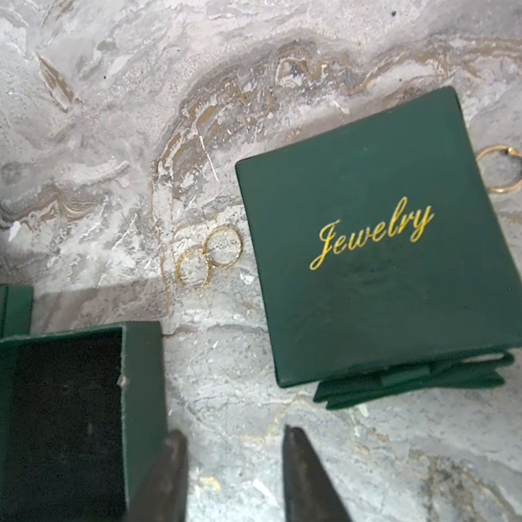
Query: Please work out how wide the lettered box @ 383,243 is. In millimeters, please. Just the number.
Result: 84
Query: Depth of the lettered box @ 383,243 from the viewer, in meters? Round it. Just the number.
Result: 0.14
